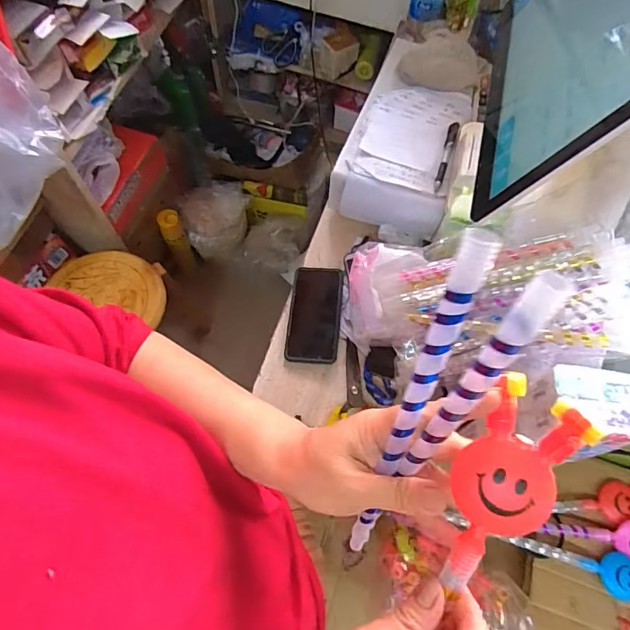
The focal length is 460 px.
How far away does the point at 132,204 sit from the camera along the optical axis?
1.220m

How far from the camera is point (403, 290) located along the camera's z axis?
1.844ft

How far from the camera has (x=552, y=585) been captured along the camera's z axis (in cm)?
60.7

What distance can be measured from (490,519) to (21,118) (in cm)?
74.5

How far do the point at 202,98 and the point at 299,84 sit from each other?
322 mm

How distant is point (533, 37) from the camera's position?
0.555 m

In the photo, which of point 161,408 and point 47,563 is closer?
point 47,563

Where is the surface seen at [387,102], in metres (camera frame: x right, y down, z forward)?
(0.116, -0.339, 0.732)

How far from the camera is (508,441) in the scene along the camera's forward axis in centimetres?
26.3

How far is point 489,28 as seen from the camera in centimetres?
76.9

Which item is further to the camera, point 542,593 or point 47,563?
point 542,593

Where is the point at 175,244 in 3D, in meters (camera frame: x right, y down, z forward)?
(-0.420, -0.212, 1.381)

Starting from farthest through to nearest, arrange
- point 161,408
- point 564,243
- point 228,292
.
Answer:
1. point 228,292
2. point 564,243
3. point 161,408

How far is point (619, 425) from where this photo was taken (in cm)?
35.4

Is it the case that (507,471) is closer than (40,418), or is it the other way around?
(40,418)

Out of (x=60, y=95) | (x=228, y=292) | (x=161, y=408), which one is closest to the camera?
(x=161, y=408)

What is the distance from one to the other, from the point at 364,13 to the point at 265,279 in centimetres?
75.7

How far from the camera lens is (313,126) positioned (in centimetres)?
139.3

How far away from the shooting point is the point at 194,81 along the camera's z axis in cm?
135.0

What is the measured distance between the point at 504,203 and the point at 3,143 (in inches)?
25.58

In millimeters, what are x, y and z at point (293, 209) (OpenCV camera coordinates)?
(-68, -338, 1471)

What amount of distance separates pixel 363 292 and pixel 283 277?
870 millimetres

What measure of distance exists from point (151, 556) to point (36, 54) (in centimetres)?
87.7
